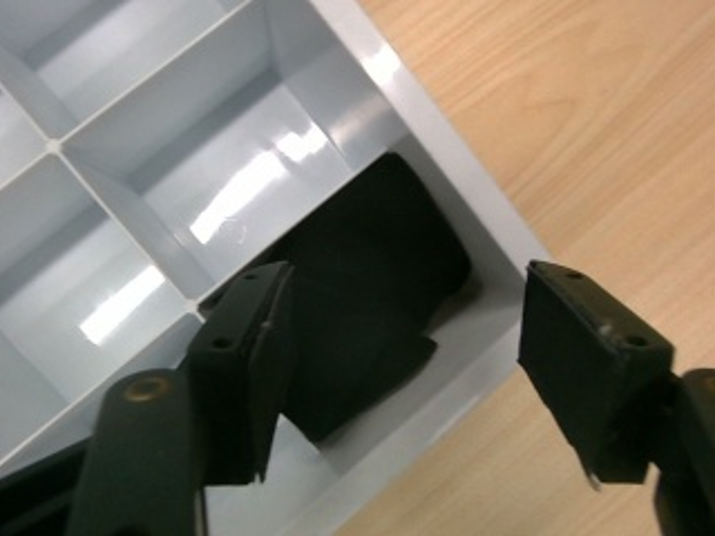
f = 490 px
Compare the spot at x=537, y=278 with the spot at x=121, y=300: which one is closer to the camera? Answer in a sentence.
Depth-wise, of the spot at x=537, y=278 and the spot at x=121, y=300, the nearer is the spot at x=537, y=278.
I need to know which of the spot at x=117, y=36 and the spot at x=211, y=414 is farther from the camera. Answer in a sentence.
Between the spot at x=117, y=36 and the spot at x=211, y=414, the greater distance from the camera belongs to the spot at x=117, y=36.
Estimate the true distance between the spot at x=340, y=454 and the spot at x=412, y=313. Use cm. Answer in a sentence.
The spot at x=340, y=454 and the spot at x=412, y=313 are 4.9cm apart.
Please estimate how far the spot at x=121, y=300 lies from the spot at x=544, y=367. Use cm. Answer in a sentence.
The distance separating the spot at x=121, y=300 and the spot at x=544, y=367 is roughly 16.0cm.
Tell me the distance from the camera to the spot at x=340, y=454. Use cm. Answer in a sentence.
From the lens, the spot at x=340, y=454 is about 13.2cm away.
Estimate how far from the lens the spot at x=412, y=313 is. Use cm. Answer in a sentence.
The camera's distance to the spot at x=412, y=313 comes out to 15.5cm.
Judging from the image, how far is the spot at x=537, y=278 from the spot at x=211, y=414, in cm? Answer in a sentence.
The 3D distance between the spot at x=537, y=278 and the spot at x=211, y=414 comes to 6.0cm.
